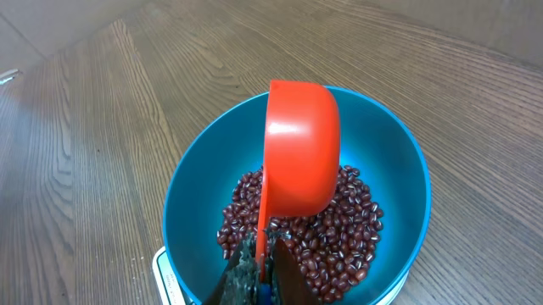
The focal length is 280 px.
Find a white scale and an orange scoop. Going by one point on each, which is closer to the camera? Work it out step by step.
White scale: pixel (163, 270), depth ≈ 25.6 cm
Orange scoop: pixel (302, 114), depth ≈ 10.4 cm
Depths: 10.4 < 25.6
Closer to the camera: orange scoop
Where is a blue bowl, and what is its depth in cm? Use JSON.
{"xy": [379, 146], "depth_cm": 19.9}
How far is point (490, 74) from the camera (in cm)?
29.7
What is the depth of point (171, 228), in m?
0.180
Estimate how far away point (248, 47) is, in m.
0.468
